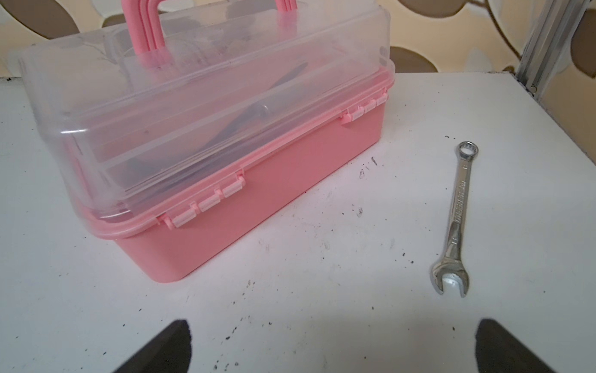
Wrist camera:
farther from camera (the spanner at x=456, y=215 vs pixel x=347, y=297): The spanner at x=456, y=215.
farther from camera (pixel x=371, y=337 vs pixel x=121, y=116): Pixel x=371, y=337.
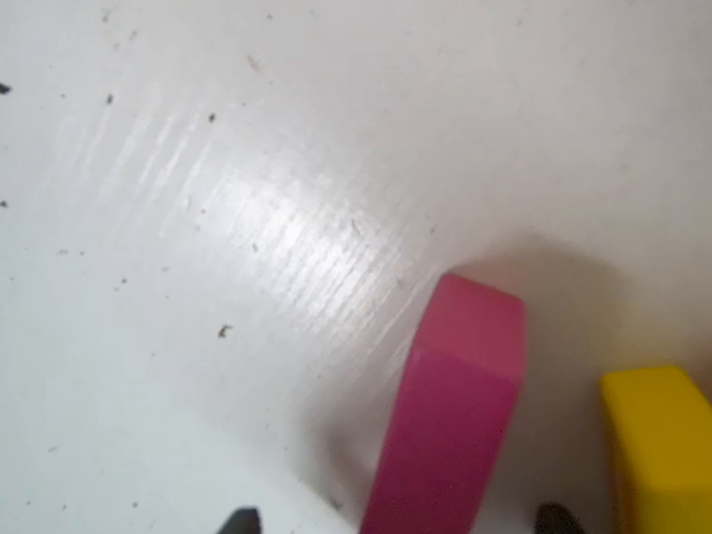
farther from camera (pixel x=16, y=329 vs pixel x=210, y=13): Pixel x=16, y=329.
